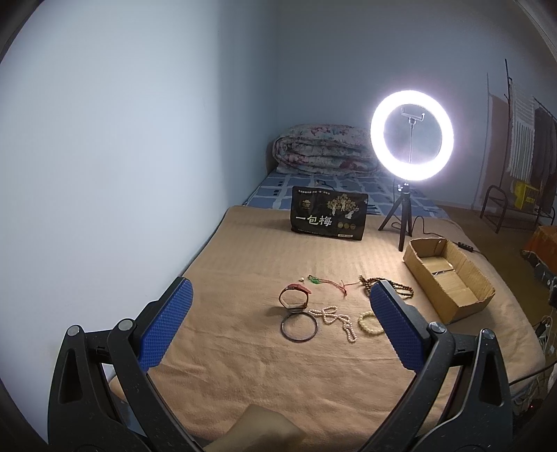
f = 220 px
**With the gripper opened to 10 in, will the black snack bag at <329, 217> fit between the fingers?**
yep

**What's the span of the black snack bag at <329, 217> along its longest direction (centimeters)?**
23.6

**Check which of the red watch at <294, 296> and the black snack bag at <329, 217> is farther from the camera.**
black snack bag

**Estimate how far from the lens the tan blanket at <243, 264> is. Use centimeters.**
54.1

